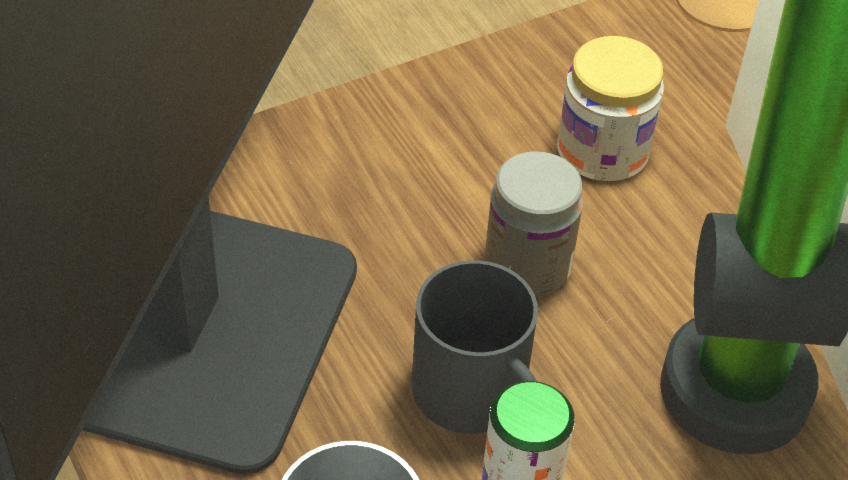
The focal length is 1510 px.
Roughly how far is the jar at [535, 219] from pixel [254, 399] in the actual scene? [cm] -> 24.2 cm
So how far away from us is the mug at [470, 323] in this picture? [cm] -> 112.4 cm
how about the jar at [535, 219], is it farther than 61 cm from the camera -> Yep
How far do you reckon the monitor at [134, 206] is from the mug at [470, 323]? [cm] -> 31.8 cm
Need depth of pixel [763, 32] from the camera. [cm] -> 120.0 cm
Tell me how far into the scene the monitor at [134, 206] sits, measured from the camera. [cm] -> 89.7 cm
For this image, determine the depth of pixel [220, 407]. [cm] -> 108.3 cm
